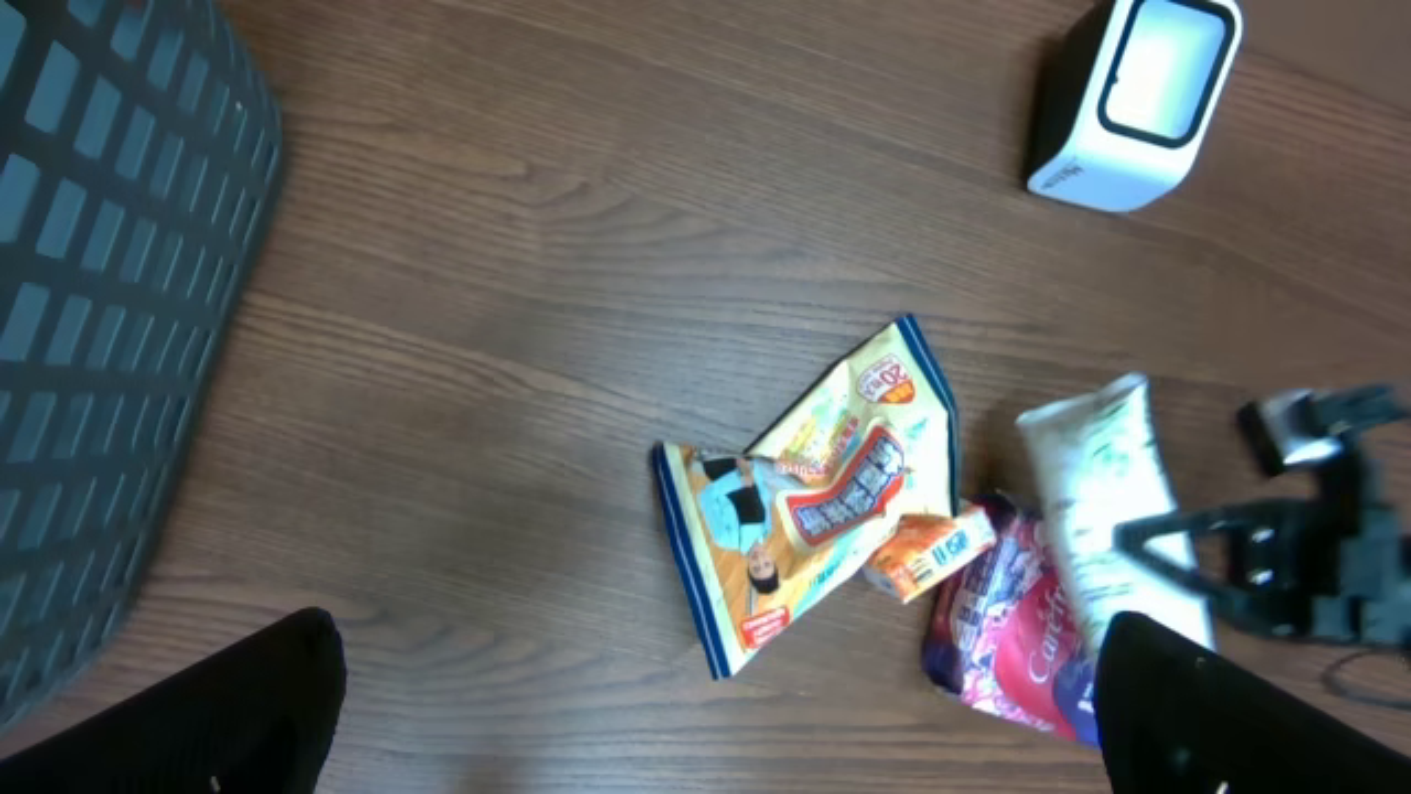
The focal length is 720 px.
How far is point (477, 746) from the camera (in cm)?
43.0
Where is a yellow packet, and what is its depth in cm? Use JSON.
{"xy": [781, 510], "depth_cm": 42.0}
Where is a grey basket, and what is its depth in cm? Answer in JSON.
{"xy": [139, 113], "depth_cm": 27.3}
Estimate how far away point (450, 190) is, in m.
0.440
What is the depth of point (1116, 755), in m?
0.088
